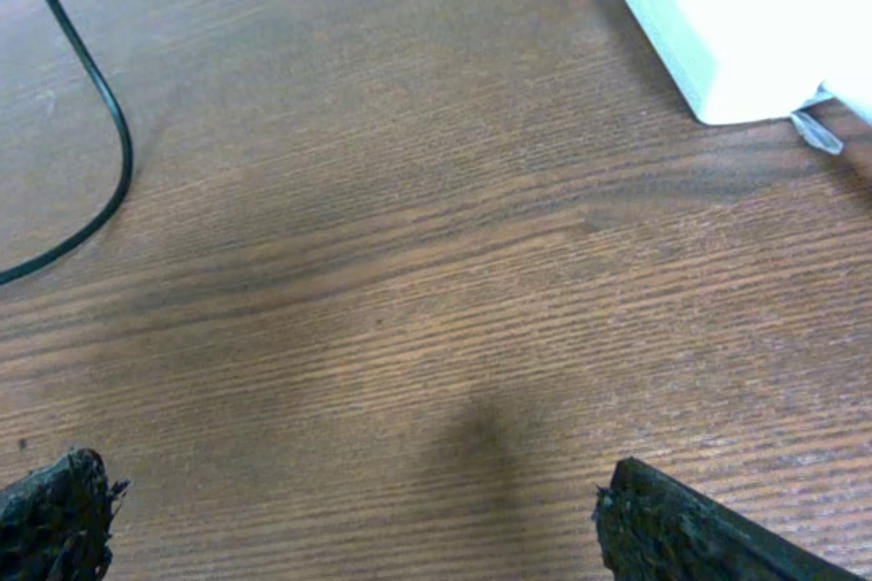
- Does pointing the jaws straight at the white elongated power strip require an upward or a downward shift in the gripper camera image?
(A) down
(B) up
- B
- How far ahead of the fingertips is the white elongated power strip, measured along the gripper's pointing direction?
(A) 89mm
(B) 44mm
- A
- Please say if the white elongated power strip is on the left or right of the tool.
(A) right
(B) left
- A
